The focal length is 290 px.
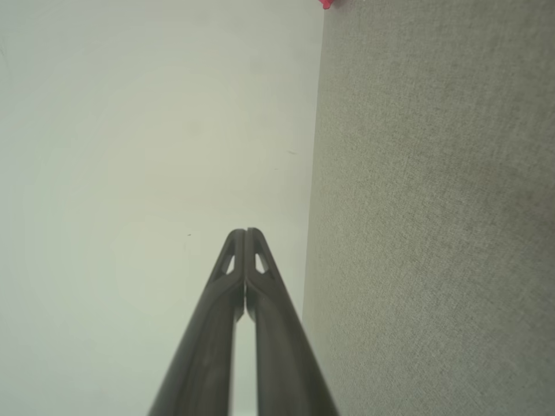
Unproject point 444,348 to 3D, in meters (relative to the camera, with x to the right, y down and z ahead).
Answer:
(0.102, 0.086, 0.172)

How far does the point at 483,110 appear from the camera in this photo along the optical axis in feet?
0.485

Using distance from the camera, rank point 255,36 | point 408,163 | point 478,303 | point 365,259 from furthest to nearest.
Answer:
1. point 255,36
2. point 365,259
3. point 408,163
4. point 478,303

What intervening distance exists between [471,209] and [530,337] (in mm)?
64

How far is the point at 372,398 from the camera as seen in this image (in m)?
0.256

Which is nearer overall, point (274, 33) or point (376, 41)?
point (376, 41)

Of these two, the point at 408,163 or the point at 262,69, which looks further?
the point at 262,69

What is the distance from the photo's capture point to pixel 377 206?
9.76 inches

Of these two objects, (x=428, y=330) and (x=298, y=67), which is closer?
(x=428, y=330)

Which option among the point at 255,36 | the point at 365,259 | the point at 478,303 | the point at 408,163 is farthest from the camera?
the point at 255,36

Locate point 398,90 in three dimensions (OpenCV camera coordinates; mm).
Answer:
(87, -85, 217)

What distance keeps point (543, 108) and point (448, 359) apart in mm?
139

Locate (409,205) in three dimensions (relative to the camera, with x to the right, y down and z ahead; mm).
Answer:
(92, -1, 204)

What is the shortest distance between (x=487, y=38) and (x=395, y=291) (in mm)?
164

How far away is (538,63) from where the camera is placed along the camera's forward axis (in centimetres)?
12.1

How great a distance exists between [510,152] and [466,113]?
0.113 ft

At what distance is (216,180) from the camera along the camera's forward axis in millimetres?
588

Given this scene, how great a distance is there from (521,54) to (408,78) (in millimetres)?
81

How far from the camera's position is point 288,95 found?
56.2cm

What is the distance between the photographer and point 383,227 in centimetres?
23.8

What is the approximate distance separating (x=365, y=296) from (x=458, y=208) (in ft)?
0.452

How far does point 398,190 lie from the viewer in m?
0.217

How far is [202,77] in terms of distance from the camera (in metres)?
0.524
